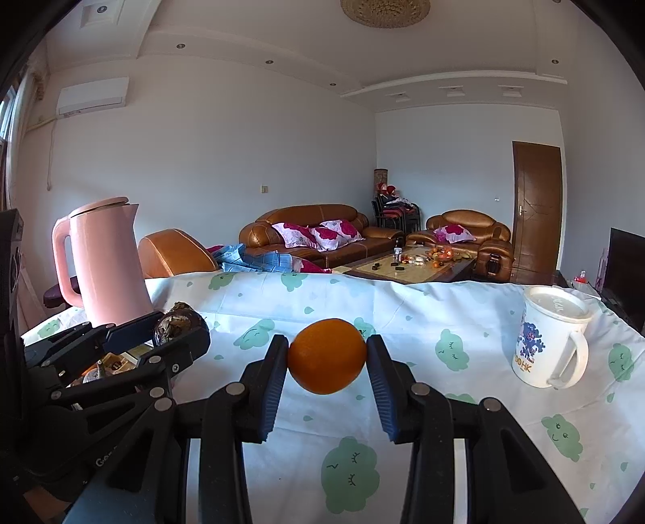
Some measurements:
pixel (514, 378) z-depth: 0.21 m.
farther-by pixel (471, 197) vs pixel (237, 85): 1.21 m.
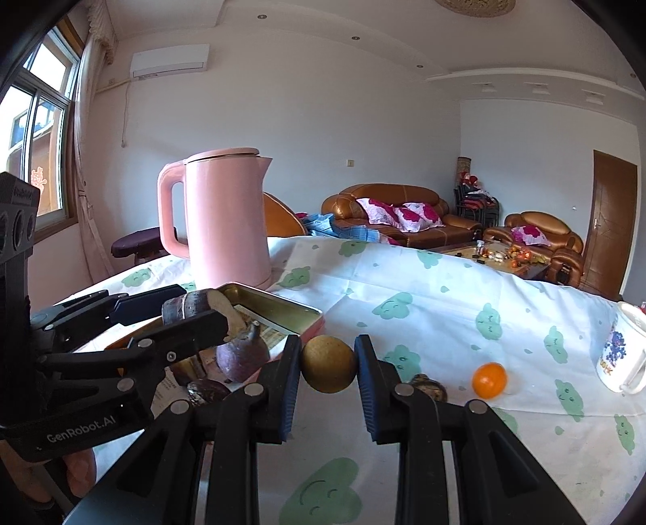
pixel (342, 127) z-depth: 2.55 m.
